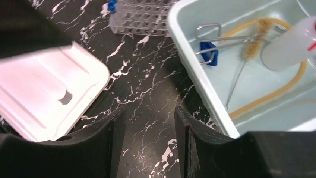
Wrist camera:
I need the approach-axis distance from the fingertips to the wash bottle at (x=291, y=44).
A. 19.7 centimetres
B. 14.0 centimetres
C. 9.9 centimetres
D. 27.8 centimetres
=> B. 14.0 centimetres
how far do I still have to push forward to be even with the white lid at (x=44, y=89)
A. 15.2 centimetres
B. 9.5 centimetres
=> A. 15.2 centimetres
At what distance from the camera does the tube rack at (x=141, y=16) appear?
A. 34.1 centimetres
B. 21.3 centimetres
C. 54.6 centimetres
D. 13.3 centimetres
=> A. 34.1 centimetres
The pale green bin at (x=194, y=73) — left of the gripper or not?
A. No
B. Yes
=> A. No
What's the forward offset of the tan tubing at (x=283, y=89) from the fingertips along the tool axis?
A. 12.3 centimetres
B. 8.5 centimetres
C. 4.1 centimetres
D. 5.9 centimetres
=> A. 12.3 centimetres
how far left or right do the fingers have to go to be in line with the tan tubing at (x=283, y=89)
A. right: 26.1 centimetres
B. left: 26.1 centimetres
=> A. right: 26.1 centimetres
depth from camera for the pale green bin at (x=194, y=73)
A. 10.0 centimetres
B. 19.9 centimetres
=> B. 19.9 centimetres
